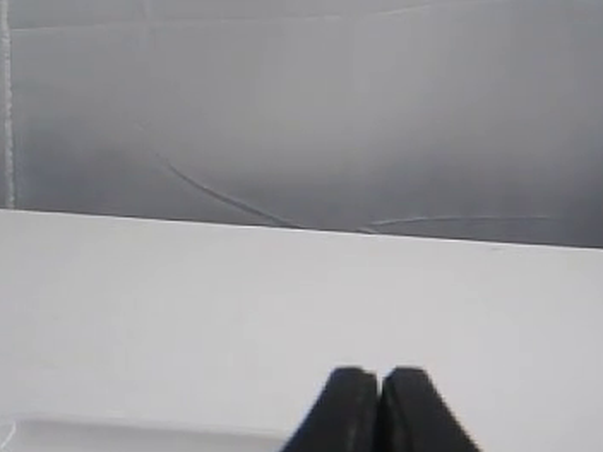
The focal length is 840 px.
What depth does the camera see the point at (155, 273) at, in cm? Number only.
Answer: 66.0
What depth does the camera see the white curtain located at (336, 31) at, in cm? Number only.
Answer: 77.0
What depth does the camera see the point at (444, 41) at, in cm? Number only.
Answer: 76.1
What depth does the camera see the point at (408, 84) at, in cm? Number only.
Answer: 77.7
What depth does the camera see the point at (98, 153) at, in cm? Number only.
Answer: 84.0
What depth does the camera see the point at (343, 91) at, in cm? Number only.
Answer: 78.7
